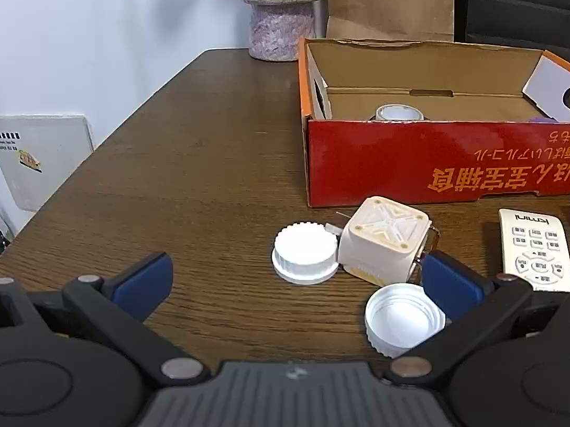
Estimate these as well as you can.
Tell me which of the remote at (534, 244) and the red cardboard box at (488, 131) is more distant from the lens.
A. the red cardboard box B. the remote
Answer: A
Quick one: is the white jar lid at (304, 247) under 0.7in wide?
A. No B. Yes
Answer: A
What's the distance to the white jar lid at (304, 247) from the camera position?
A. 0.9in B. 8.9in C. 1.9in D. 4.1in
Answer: B
